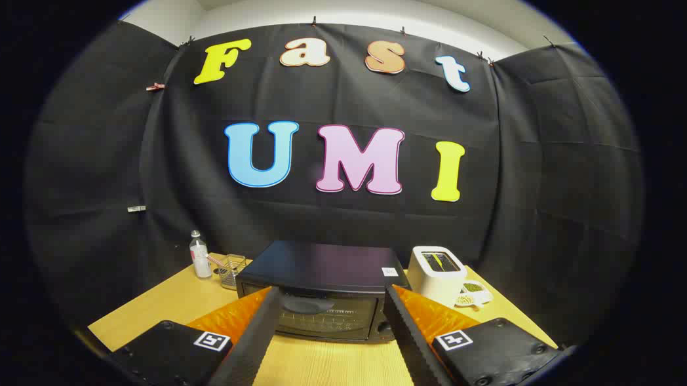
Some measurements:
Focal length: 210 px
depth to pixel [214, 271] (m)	0.598
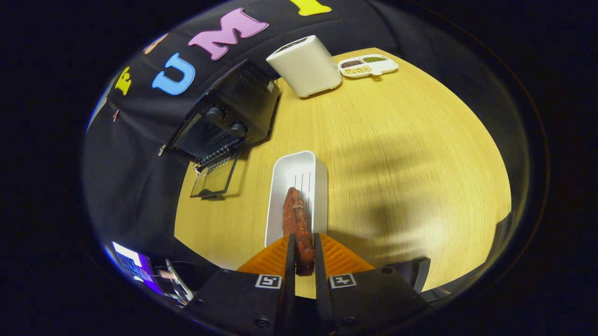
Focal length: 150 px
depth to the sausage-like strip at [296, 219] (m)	0.161
